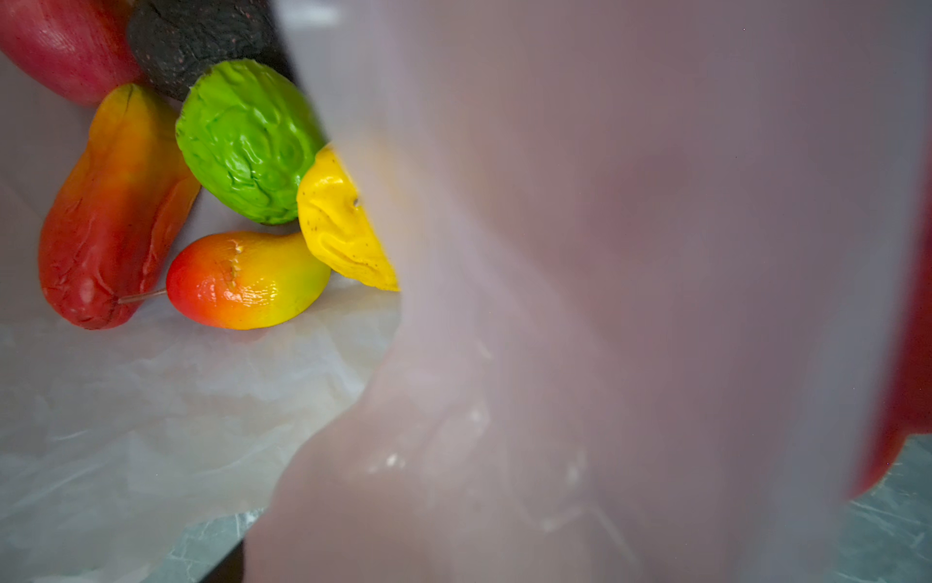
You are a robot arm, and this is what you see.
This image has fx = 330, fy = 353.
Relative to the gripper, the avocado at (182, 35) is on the left.
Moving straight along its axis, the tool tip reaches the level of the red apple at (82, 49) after 13.7 centimeters.
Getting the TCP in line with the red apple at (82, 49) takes 18.6 centimeters to the left and 11.2 centimeters up.
